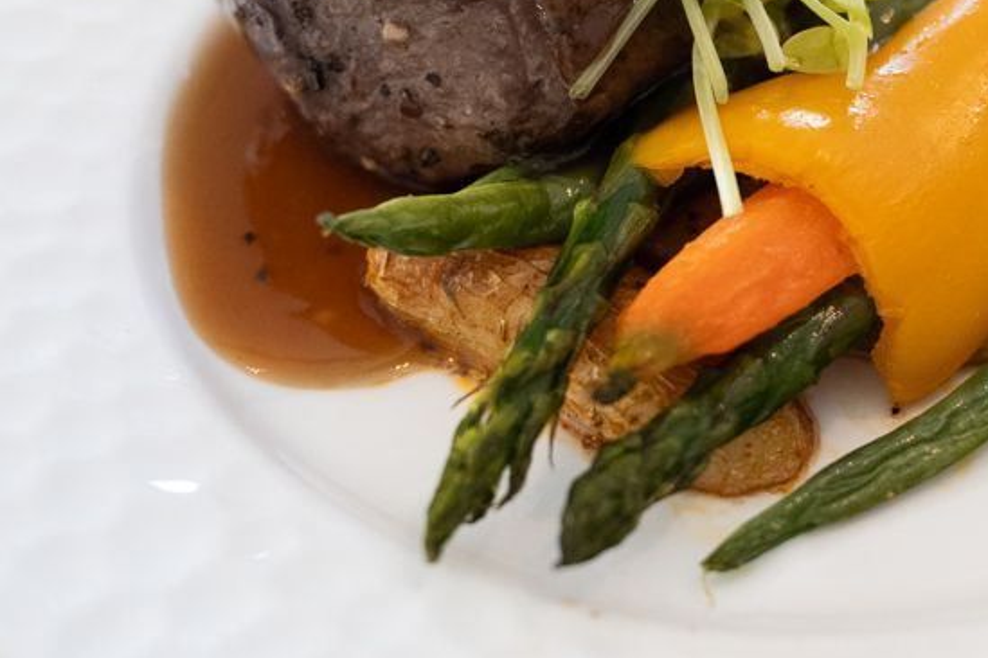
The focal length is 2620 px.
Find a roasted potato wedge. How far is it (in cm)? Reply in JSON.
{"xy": [494, 319], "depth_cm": 37.3}
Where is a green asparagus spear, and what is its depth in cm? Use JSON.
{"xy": [817, 328], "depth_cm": 36.2}
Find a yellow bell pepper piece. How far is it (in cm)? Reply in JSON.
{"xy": [938, 141], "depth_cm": 36.9}
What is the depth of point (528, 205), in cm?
37.6
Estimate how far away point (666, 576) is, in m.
0.34
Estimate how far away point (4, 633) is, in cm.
30.5
